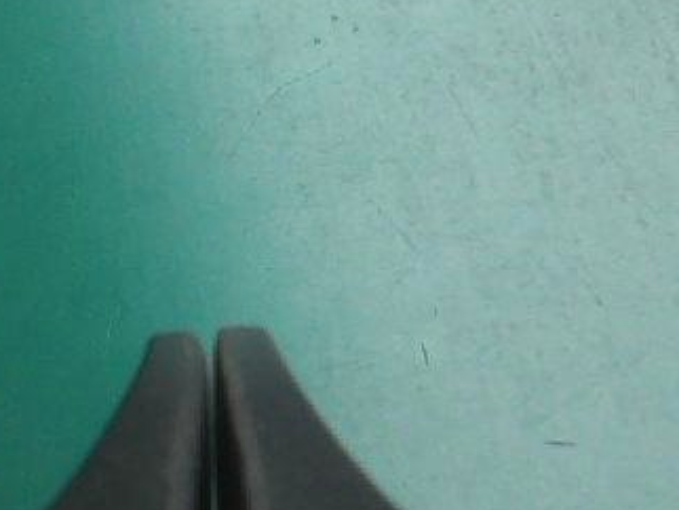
(1) How far does the spot at pixel x=667, y=163 lie from the point of view of this shot?
Solution: about 16.0 in
(2) Please report the distance between the lens and the spot at pixel x=553, y=433.
Solution: about 14.6 in
(3) In this picture, how far from the camera is the spot at pixel x=591, y=327?
Solution: about 15.1 in
(4) How far away from the viewer does the spot at pixel x=13, y=275 sit?
Solution: about 15.8 in
(5) Would you say the spot at pixel x=108, y=466 sits under 7 in away from the camera? Write 1 for yes and 0 for no.
Solution: 1
(6) At what distance from the camera does the spot at pixel x=445, y=319 appear?
Solution: about 15.3 in
(7) How far into the scene is the spot at pixel x=663, y=367, counting from the camera?
Solution: about 14.9 in
